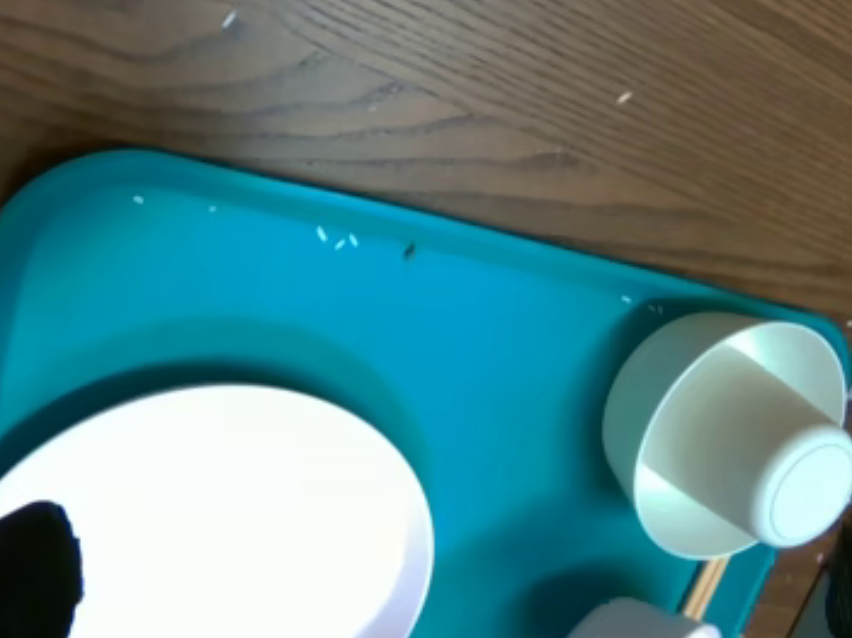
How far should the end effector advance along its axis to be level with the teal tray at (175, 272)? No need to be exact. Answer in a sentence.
Along the gripper's pointing direction, the teal tray at (175, 272) lies ahead of the fingertips by 18 centimetres.
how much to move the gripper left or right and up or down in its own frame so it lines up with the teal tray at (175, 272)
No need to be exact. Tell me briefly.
You'd move 10 centimetres left and 5 centimetres down.
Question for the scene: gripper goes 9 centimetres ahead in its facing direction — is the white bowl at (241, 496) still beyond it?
yes
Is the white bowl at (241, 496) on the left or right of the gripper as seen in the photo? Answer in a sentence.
With respect to the fingers, the white bowl at (241, 496) is located on the left.
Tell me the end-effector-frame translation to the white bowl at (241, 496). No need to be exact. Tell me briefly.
Go 8 centimetres left, 14 centimetres down and 16 centimetres forward.
